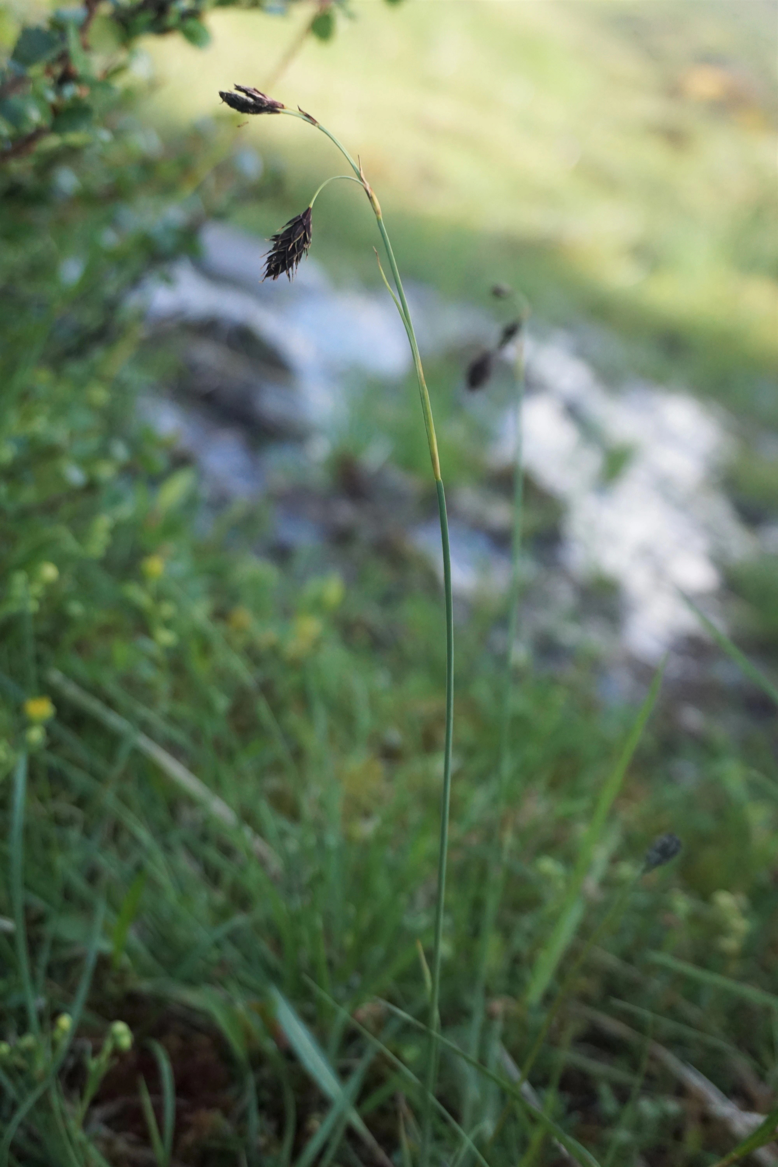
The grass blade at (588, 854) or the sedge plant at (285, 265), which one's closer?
the sedge plant
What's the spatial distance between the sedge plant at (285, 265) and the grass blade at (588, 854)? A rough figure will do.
19 centimetres
